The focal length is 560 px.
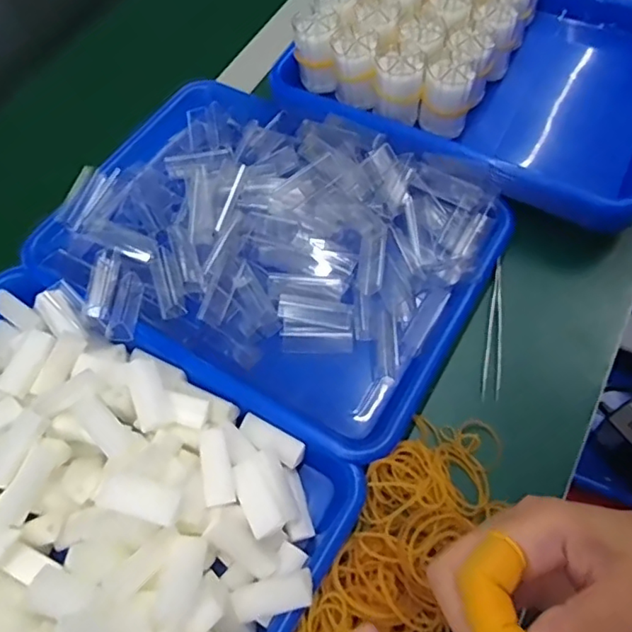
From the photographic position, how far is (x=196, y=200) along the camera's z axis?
0.45 meters

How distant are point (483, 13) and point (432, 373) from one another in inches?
12.07

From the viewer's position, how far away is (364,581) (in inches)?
12.81

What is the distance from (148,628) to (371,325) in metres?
0.24

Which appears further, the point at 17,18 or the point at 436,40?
the point at 17,18

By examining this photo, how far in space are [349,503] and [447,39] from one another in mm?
369

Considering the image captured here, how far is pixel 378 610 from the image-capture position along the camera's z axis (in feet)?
1.03

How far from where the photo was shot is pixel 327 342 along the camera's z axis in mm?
418

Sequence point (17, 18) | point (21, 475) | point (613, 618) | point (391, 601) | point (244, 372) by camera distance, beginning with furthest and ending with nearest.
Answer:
point (17, 18) > point (244, 372) > point (21, 475) > point (391, 601) > point (613, 618)

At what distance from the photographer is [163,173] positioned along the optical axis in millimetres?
471

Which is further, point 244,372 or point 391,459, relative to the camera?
point 244,372

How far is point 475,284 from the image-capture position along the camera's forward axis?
40.5 cm

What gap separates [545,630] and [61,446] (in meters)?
0.29

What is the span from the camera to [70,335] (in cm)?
39.8

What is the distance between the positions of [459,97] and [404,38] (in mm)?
71

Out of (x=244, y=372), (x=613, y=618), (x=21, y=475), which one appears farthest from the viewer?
(x=244, y=372)

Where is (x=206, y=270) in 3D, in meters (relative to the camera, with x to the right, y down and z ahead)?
(-0.084, -0.035, 0.431)

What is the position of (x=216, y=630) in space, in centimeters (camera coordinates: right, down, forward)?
(-5.7, 18.1, 32.7)

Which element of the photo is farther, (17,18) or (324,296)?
(17,18)

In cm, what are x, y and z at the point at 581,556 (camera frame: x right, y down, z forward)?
(11.0, 10.0, 23.0)

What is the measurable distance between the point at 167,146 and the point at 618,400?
55.1 centimetres

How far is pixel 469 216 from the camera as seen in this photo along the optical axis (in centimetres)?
44.5

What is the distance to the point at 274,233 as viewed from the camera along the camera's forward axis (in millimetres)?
445
